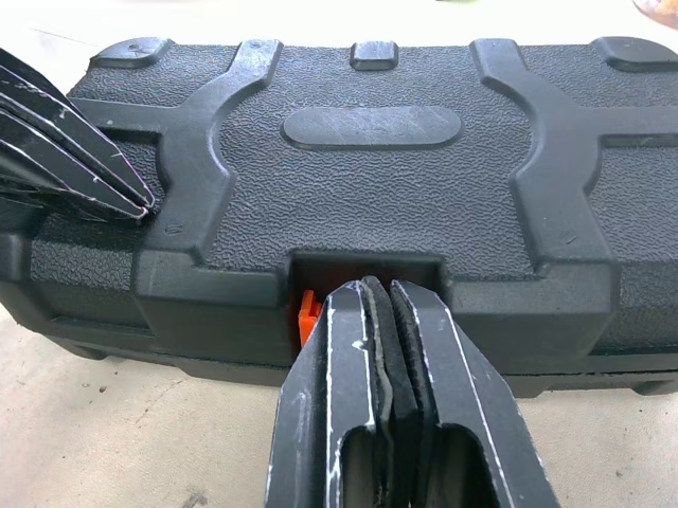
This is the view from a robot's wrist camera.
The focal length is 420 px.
The camera's distance to the surface at x=263, y=50 is greater than its distance to the surface at x=563, y=196 by 4.6 cm.
The orange latch at x=306, y=315 is at a depth of 9.4 cm.
Measured point to point, the orange latch at x=306, y=315 and the surface at x=378, y=171 are 4.1 cm apart.
The surface at x=263, y=50 lies at a distance from the surface at x=172, y=451 of about 13.1 cm.
